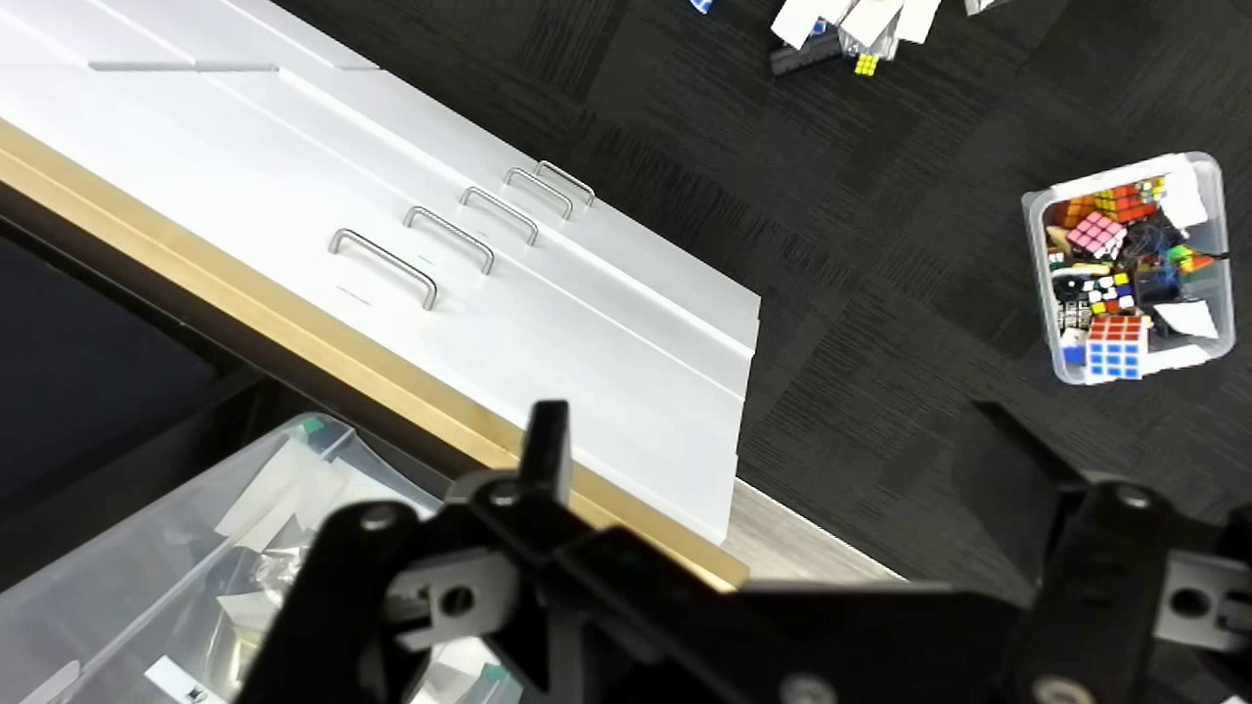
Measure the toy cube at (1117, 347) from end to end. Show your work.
Actual size ≈ 9.7 cm
Endpoints: (1117, 377), (1119, 315)
Size in the image = √((1119 − 1117)² + (377 − 315)²) = 62 px
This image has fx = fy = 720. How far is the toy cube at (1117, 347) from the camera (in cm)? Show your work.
Distance = focal length × actual size ÷ size in the image = 720 × 9.7 ÷ 62 = 112.6 cm
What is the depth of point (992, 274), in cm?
128.6
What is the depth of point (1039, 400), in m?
1.344
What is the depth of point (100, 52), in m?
0.778
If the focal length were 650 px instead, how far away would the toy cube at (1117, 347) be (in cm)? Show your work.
Distance = focal length × actual size ÷ size in the image = 650 × 9.7 ÷ 62 = 101.7 cm
